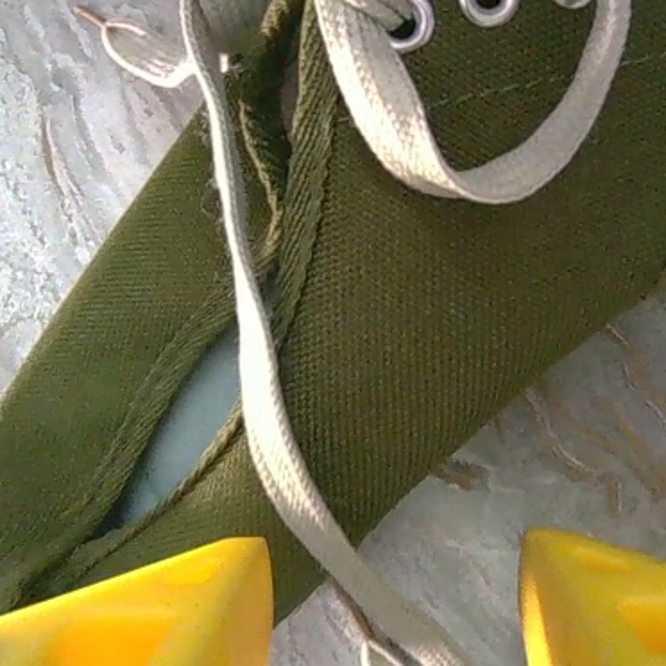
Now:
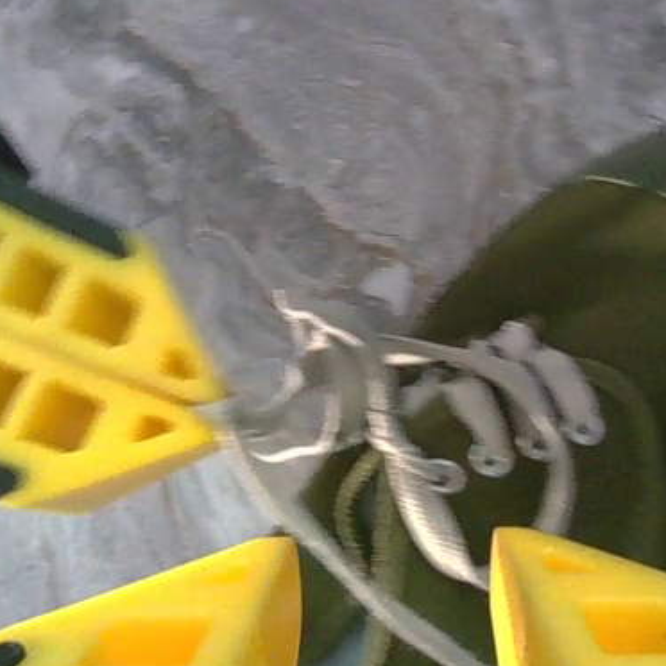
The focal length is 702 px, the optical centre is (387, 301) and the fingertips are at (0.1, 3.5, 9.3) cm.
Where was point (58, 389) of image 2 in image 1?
out of view
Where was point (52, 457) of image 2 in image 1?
out of view
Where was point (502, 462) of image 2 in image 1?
[507, 1]
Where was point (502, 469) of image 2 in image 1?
[505, 13]
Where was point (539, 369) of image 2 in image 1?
out of view
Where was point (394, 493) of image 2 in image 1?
[325, 40]
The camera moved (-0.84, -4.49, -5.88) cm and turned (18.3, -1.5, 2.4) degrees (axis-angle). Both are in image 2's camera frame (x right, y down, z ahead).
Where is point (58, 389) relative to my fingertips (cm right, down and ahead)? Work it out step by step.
Match in image 1: out of view, so can't triangulate
Depth ≈ 11.8 cm
Right of the camera = (x − centre x) × depth ÷ focal length = (58 − 387) × 11.8 ÷ 702 = -5.5 cm
Down from the camera = (y − centre y) × depth ÷ focal length = (389 − 301) × 11.8 ÷ 702 = 1.5 cm
Offset = (right, down, depth) − fingertips = (-5.5, 1.5, 11.8) − (0.1, 3.5, 9.3) = (-5.6, -2.0, 2.5) cm
Would the fingertips close on that exact spot? no
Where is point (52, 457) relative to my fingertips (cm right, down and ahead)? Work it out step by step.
Match in image 1: out of view, so can't triangulate
Depth ≈ 11.4 cm
Right of the camera = (x − centre x) × depth ÷ focal length = (52 − 387) × 11.4 ÷ 702 = -5.4 cm
Down from the camera = (y − centre y) × depth ÷ focal length = (457 − 301) × 11.4 ÷ 702 = 2.5 cm
Offset = (right, down, depth) − fingertips = (-5.4, 2.5, 11.4) − (0.1, 3.5, 9.3) = (-5.5, -1.0, 2.1) cm
Would the fingertips close on that exact spot? no
